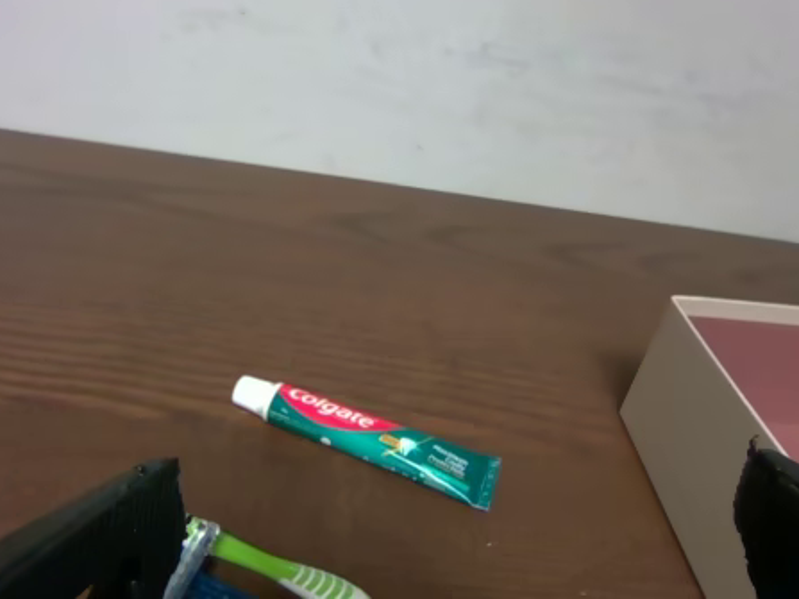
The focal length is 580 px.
**Measuring the gap starting at the gripper and ending at the green toothbrush @ 277,569, which direction would the ruler point, from the camera's view, left or right?**
left

**Which half of the photo would you search to find the green toothbrush @ 277,569, right or left?**
left

**If the photo is rotated 90 degrees clockwise, which ends up farther left: the Colgate toothpaste tube @ 365,440 or the green toothbrush @ 277,569?**
the green toothbrush

